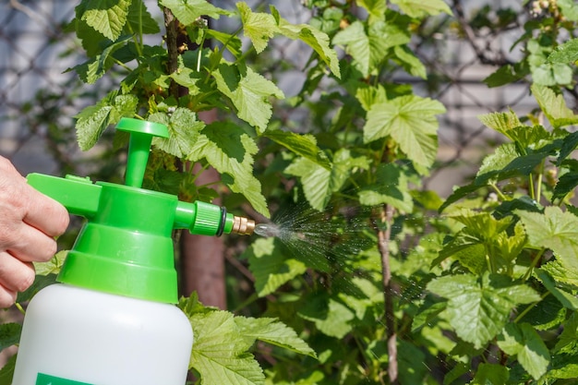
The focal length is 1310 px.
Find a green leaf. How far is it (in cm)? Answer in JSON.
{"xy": [480, 304], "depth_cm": 107.4}
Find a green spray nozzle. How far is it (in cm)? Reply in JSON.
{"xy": [130, 225], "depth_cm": 102.2}
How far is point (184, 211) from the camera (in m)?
1.056
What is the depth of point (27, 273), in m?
1.048
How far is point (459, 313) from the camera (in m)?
1.062
